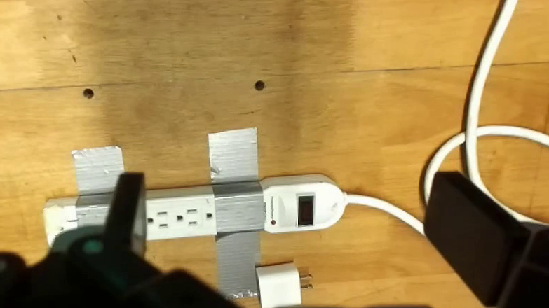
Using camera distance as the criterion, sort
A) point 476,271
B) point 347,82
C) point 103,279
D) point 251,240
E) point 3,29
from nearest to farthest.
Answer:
point 103,279, point 476,271, point 3,29, point 347,82, point 251,240

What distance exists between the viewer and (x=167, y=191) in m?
0.500

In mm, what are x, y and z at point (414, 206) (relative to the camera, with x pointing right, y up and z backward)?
(143, -55, -557)

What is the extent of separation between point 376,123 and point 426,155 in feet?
0.212

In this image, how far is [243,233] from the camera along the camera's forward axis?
1.752ft

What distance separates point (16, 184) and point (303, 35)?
0.310 m

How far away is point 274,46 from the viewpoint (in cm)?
48.1

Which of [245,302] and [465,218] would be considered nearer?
[465,218]

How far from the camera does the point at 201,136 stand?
49.5cm

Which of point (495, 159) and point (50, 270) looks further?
point (495, 159)

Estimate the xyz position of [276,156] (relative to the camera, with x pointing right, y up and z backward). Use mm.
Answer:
(1, -3, -515)

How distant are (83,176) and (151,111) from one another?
0.094 m

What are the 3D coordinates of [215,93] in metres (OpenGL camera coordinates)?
(-0.056, 0.057, -0.484)

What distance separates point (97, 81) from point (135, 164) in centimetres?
8.7

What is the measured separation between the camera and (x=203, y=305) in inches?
3.41

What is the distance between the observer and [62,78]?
454 mm

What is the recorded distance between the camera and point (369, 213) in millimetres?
550

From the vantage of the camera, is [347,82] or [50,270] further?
[347,82]

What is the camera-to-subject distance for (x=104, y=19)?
0.446 meters

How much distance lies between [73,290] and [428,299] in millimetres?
552

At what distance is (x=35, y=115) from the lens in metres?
0.459

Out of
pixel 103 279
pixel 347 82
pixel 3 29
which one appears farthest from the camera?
pixel 347 82

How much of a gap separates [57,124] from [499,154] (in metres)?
0.439
